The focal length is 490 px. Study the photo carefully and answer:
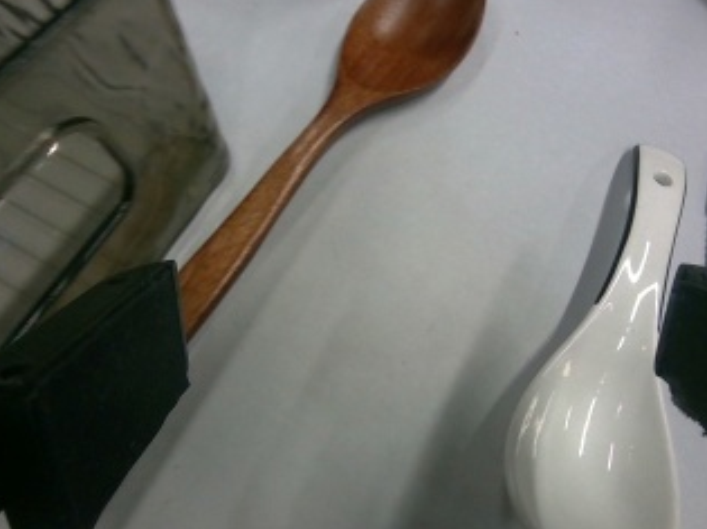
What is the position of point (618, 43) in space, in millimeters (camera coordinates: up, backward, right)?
(84, -180, 101)

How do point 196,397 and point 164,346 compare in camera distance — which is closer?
point 164,346

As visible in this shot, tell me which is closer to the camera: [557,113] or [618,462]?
[618,462]

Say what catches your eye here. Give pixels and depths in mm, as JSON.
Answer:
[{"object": "white spoon", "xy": [600, 386], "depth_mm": 125}, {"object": "wooden spoon", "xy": [349, 117], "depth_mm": 157}]

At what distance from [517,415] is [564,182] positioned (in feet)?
0.262

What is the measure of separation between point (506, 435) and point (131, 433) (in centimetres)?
9.7

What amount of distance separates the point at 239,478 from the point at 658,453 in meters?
0.108

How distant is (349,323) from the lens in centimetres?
14.2

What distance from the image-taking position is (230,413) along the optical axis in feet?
0.439

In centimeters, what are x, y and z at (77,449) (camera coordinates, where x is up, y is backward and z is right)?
(-2.4, -6.3, -3.5)

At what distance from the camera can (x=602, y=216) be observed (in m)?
0.154

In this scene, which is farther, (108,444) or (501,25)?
(501,25)

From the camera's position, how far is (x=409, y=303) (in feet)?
0.474

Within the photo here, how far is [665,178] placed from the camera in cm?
14.9

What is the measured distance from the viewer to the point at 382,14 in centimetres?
16.7

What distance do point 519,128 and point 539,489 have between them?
114 millimetres

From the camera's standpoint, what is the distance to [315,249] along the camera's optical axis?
15.1 centimetres

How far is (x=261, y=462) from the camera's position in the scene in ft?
0.424
